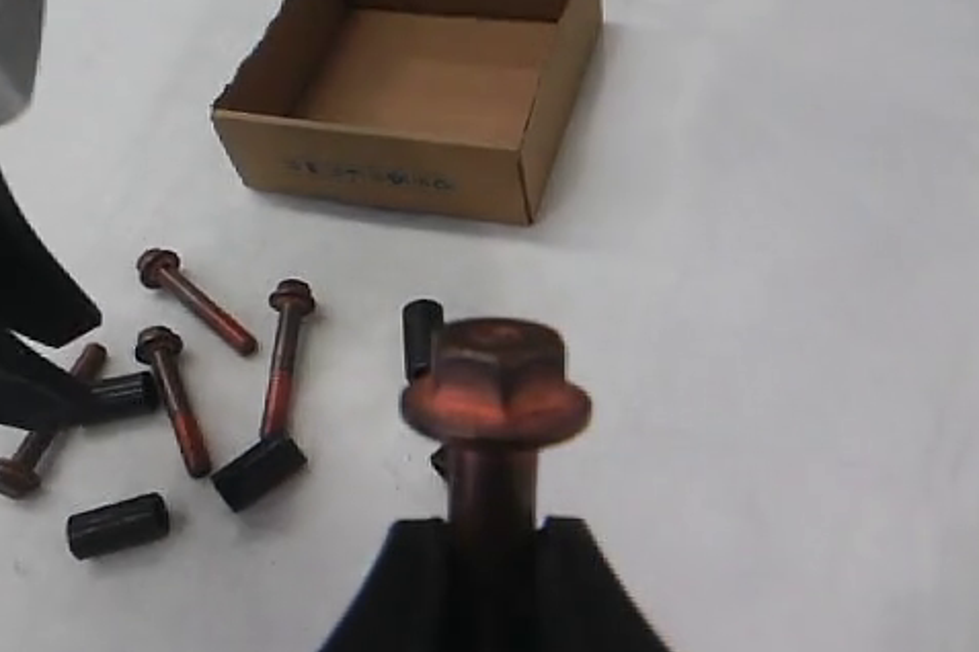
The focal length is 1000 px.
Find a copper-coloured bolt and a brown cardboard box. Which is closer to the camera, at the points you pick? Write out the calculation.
Copper-coloured bolt: at (13, 476), depth ≈ 40.6 cm
Brown cardboard box: at (409, 80), depth ≈ 52.9 cm
Compare the depths: 40.6 < 52.9
Answer: copper-coloured bolt
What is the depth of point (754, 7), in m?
0.53
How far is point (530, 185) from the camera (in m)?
0.45
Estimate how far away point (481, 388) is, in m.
0.10
